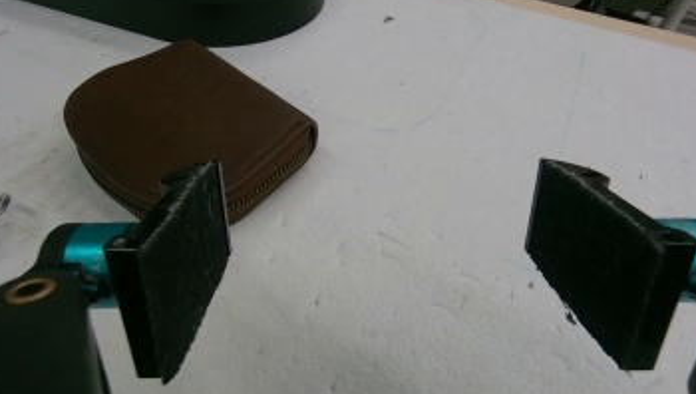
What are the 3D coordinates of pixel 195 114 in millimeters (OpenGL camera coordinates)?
(-68, 37, -194)

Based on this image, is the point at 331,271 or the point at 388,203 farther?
the point at 388,203

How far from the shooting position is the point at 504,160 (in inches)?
8.81

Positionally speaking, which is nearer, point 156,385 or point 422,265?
point 156,385

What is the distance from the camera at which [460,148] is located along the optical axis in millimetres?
229

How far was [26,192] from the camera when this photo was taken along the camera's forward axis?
0.198 m

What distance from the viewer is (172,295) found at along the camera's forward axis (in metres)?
0.077

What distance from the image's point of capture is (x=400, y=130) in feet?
0.779

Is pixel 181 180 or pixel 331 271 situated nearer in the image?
pixel 181 180

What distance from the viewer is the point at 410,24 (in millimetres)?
323

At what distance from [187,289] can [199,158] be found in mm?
104

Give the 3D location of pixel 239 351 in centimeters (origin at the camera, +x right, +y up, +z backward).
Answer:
(-3.8, -5.5, -15.0)

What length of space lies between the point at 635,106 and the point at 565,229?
216 mm

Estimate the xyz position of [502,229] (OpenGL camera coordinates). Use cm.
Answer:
(6.8, -1.5, -19.2)

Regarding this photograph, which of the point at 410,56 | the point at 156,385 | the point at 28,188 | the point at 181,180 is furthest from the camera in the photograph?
the point at 410,56

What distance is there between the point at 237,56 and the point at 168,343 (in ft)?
0.799

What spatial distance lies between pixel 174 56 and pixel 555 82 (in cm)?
22.6

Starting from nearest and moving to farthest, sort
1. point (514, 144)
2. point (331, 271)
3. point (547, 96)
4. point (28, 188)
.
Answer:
point (331, 271) < point (28, 188) < point (514, 144) < point (547, 96)

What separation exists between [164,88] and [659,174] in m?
0.249

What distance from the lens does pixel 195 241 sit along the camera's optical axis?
0.087 m

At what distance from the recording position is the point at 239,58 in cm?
28.3

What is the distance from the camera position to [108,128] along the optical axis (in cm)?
18.6

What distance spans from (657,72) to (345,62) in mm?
205
